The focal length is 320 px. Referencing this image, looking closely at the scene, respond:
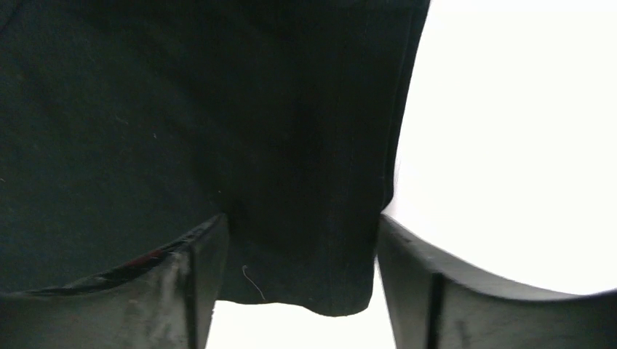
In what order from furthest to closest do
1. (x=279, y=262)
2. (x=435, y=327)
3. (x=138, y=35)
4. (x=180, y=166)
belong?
(x=279, y=262)
(x=180, y=166)
(x=138, y=35)
(x=435, y=327)

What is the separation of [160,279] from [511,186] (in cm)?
14.6

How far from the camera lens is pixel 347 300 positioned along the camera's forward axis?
16.3 cm

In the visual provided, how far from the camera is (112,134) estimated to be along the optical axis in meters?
0.131

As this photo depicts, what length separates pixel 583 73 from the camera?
0.398 ft

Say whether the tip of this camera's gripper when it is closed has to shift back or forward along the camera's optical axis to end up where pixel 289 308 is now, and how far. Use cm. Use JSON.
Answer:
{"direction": "forward", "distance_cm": 2.6}

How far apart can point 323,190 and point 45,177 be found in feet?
0.409

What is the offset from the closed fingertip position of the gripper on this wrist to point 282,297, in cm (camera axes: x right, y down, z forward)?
(-1.0, 4.5, 2.0)

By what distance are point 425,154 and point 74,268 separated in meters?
0.182

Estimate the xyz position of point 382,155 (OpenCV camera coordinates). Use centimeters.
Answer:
(3.1, -0.9, 13.2)

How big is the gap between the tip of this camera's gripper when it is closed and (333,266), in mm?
29

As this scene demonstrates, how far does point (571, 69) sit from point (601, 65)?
11 mm

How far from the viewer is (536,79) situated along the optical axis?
12.3 centimetres

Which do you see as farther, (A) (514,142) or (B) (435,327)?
(A) (514,142)

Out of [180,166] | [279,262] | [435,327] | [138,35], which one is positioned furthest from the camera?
[279,262]

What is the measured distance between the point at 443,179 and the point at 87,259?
0.587ft

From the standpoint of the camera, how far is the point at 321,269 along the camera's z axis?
155mm

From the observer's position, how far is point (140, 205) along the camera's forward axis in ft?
0.474

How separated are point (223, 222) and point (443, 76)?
0.110m

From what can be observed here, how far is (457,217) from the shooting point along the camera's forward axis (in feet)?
0.493

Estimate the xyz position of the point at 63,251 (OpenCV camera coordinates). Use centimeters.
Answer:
(-12.3, 3.8, 15.6)

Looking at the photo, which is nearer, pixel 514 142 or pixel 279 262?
pixel 514 142

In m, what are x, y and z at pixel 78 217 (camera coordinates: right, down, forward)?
(-0.109, 0.019, 0.148)

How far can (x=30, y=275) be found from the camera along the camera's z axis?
16.1 cm

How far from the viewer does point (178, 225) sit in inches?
5.89

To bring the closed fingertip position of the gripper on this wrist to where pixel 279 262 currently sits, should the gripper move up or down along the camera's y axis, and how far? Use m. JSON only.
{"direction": "down", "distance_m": 0.023}

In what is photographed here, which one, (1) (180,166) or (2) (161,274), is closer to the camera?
(2) (161,274)
